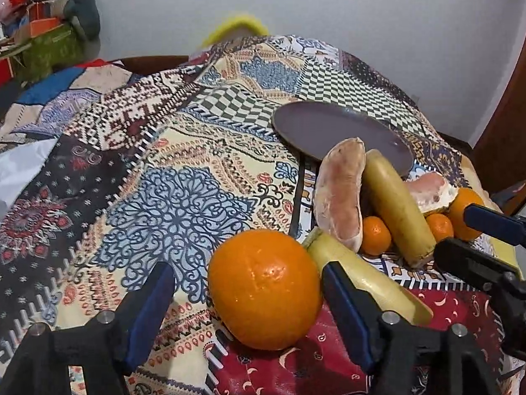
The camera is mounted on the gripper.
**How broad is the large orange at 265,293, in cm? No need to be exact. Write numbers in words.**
five centimetres

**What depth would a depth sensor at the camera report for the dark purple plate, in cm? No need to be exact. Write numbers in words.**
thirty-two centimetres

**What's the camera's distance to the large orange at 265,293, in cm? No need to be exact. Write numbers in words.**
eleven centimetres

